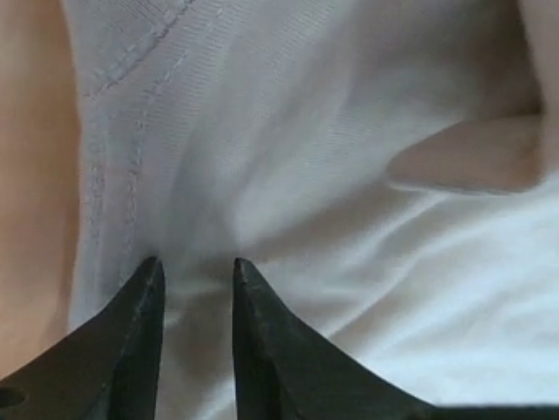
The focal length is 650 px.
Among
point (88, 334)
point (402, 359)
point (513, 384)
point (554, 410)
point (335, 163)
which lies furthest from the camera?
point (513, 384)

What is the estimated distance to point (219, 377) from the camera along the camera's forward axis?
167mm

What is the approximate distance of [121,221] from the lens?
5.16 inches

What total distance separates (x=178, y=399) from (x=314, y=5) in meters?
0.104

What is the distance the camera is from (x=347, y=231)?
0.150 metres

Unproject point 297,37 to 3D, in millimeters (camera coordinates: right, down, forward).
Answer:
(3, -32, 121)

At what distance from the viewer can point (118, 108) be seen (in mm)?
117

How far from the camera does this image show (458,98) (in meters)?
0.140

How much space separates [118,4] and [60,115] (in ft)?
0.083

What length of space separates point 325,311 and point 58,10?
0.094 metres

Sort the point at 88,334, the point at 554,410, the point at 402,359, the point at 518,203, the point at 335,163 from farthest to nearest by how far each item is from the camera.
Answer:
the point at 402,359 → the point at 518,203 → the point at 335,163 → the point at 88,334 → the point at 554,410

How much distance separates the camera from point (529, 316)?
0.622 feet

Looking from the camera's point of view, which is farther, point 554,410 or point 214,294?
point 214,294

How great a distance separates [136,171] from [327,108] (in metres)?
0.040

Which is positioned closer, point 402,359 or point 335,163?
point 335,163

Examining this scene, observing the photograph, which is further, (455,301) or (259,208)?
(455,301)

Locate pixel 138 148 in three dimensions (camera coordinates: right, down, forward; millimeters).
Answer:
(-27, -12, 123)

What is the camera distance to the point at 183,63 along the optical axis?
116 millimetres

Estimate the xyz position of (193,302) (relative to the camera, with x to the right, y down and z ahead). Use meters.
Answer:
(-0.021, 0.022, 0.152)

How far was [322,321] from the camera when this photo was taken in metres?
0.164

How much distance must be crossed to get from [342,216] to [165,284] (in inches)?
1.69

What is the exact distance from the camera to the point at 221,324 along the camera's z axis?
0.158 metres

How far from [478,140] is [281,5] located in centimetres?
5.2
